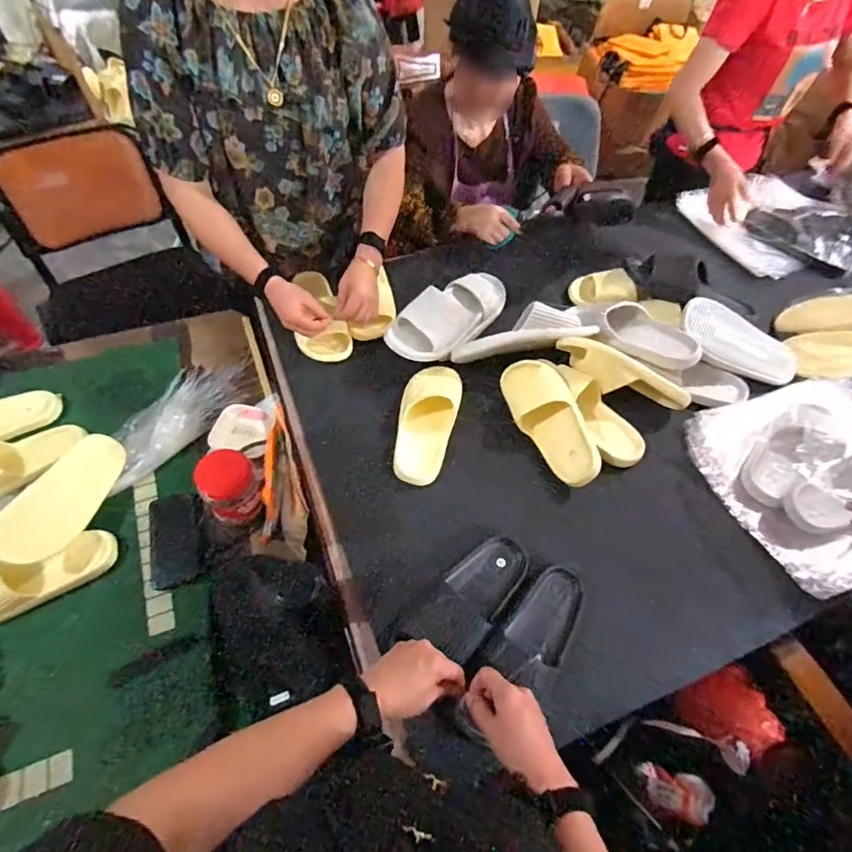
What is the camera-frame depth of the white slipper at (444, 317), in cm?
98.2
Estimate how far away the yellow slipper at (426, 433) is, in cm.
87.9
